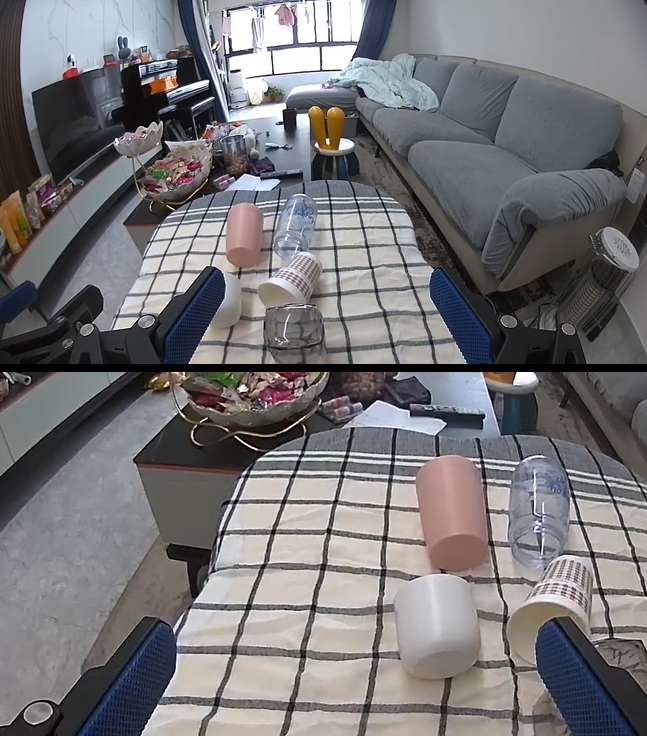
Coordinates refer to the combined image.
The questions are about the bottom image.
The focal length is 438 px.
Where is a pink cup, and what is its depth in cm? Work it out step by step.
Pixel: (451, 512)
Endpoints: (420, 519), (484, 510)
Size in pixels = √((484 - 420)² + (519 - 510)²) = 65 px
Physical size ≈ 6.6 cm
Distance from the camera = focal length × physical size / size in pixels = 438 × 6.6 / 65 = 44.5 cm
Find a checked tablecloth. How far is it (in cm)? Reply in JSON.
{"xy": [304, 726], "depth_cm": 30.1}
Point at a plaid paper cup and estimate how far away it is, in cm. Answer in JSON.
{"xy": [554, 606], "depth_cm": 31.0}
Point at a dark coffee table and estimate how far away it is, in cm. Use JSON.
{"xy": [247, 441], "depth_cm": 78.2}
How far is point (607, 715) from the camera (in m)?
0.067
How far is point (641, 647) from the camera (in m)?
0.245
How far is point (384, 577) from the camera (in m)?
0.425
